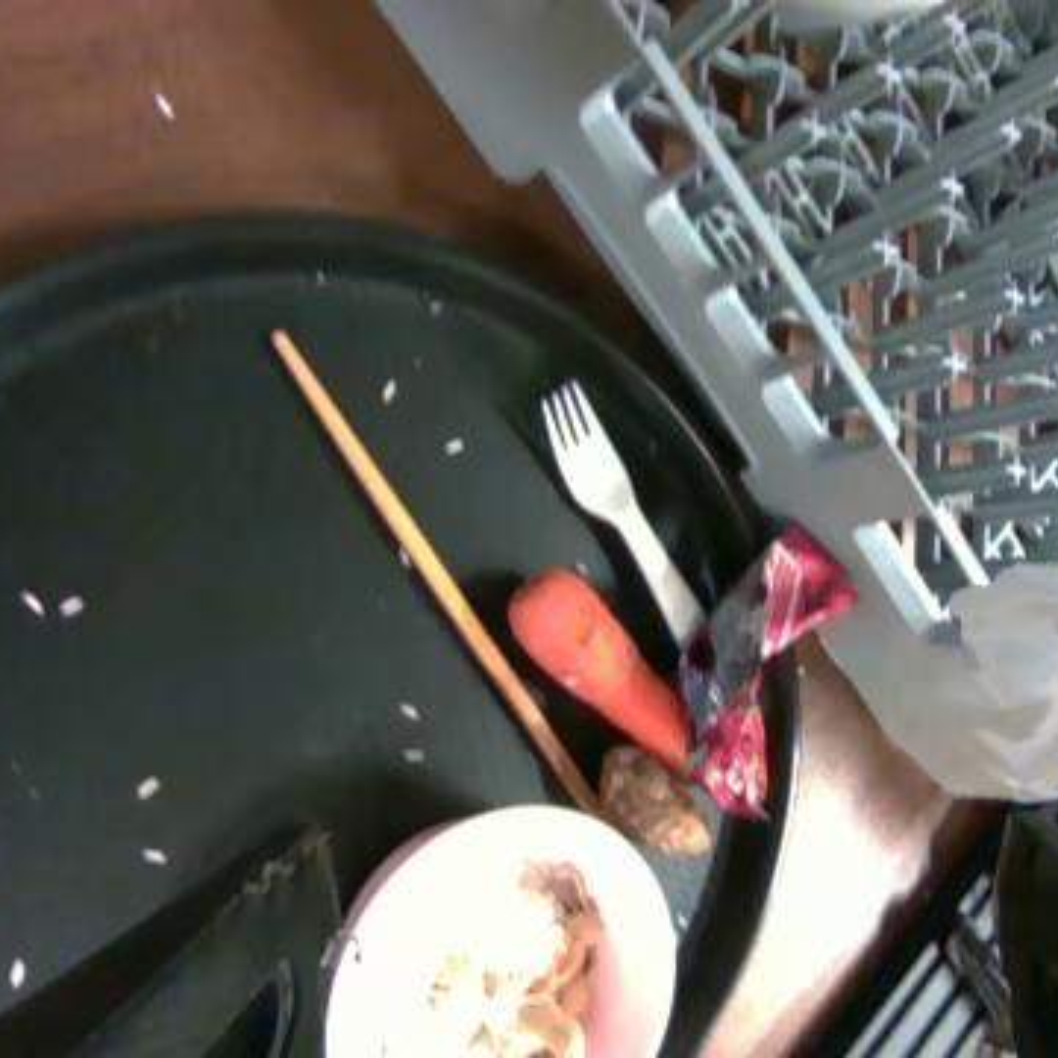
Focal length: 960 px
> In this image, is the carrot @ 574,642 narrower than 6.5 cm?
yes
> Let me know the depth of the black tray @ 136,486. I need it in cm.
The estimated depth of the black tray @ 136,486 from the camera is 30.3 cm.
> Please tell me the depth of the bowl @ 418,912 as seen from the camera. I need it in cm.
The camera is separated from the bowl @ 418,912 by 31.4 cm.
